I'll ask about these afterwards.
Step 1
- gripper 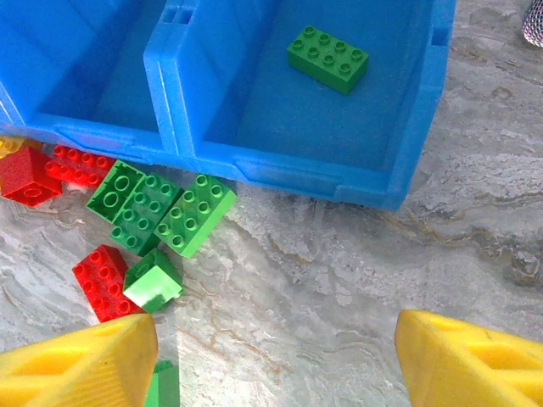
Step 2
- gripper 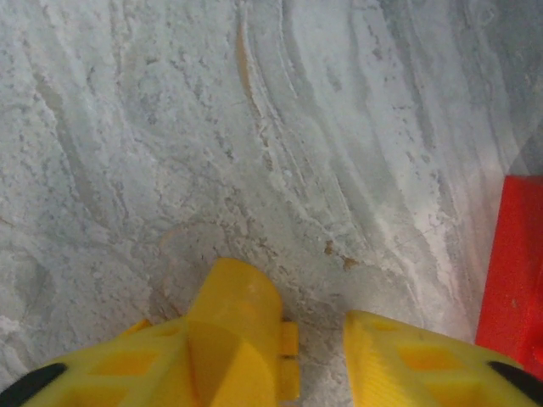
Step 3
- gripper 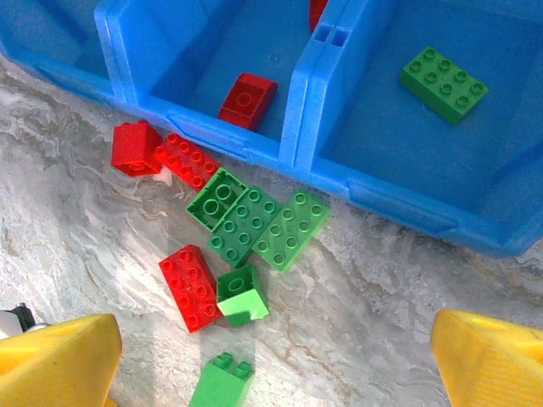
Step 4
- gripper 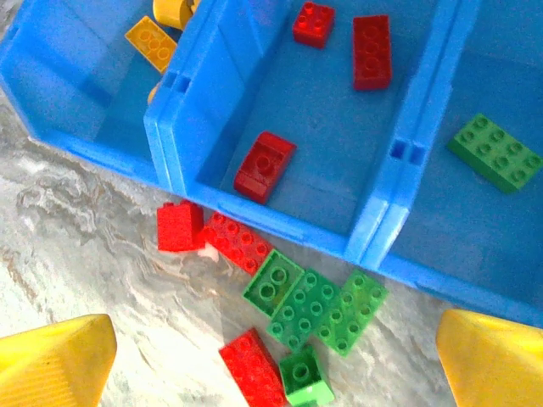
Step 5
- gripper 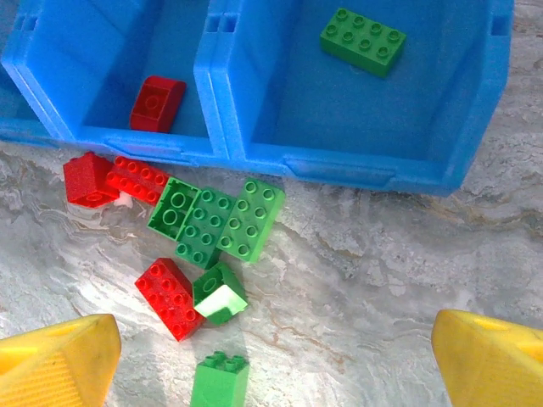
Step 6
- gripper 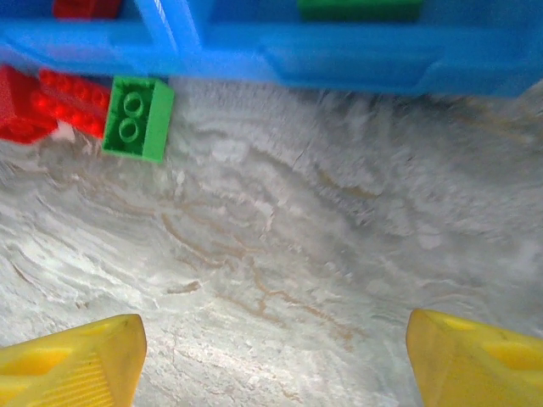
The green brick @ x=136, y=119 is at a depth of 0.204 meters.
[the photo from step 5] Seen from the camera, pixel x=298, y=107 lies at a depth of 0.293 meters.
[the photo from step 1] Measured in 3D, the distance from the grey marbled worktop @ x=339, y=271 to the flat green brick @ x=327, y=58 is 0.175 meters.
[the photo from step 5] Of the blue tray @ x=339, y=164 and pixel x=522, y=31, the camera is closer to the blue tray @ x=339, y=164.
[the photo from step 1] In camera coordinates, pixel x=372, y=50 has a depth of 0.295 meters.
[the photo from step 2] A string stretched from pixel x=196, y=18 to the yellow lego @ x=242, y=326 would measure 0.077 meters.
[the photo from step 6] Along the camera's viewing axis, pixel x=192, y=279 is 0.210 meters out.
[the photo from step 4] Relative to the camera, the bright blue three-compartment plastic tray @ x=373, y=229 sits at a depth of 0.201 meters.
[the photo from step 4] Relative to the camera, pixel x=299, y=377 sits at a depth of 0.258 meters.
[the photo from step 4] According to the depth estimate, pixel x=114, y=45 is 0.333 meters from the camera.
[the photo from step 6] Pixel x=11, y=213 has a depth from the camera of 0.252 meters.
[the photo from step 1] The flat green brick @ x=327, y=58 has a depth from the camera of 0.276 meters.
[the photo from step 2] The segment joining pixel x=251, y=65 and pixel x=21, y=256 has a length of 0.098 meters.
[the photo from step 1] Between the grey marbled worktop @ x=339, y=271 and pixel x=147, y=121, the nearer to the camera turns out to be the grey marbled worktop @ x=339, y=271.
